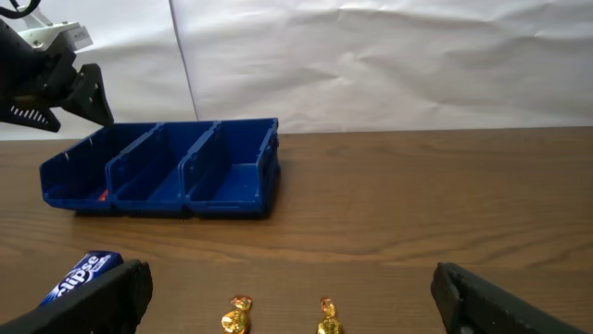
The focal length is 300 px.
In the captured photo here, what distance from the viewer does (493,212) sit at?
372mm

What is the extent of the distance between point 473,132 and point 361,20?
29.4cm

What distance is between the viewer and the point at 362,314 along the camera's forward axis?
0.882 feet

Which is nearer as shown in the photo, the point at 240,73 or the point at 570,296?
the point at 570,296

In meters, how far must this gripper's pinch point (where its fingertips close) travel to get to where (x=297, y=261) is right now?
0.24

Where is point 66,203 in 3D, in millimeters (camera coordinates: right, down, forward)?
(-307, 45, 404)

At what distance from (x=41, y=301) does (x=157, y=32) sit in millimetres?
451

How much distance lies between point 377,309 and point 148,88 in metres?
0.57

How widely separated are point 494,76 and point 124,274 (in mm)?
628

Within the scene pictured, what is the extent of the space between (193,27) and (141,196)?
311 mm

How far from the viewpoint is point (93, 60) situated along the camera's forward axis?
0.59 m

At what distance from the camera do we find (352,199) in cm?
41.8

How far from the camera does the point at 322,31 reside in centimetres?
51.8

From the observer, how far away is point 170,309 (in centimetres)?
28.8

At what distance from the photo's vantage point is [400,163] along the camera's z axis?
1.606 ft

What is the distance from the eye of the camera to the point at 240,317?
26.7 cm

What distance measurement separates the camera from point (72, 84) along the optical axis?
33.4 cm

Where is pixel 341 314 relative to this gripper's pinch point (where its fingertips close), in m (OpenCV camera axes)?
(0.041, 0.098, 0.171)

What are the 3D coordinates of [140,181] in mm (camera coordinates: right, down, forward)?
(-221, 16, 432)

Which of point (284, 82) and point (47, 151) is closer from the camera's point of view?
point (284, 82)

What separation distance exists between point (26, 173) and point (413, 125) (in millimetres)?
738

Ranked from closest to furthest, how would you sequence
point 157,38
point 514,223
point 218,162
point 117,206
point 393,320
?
1. point 393,320
2. point 514,223
3. point 117,206
4. point 218,162
5. point 157,38

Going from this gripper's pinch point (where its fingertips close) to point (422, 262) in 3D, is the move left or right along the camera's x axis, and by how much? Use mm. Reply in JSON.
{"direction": "right", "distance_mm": 133}

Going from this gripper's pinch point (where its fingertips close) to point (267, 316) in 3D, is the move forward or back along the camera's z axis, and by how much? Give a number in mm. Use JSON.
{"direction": "forward", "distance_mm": 175}

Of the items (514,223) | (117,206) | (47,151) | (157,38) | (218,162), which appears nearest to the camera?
(514,223)

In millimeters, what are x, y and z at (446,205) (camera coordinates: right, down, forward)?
(196, 46, 391)
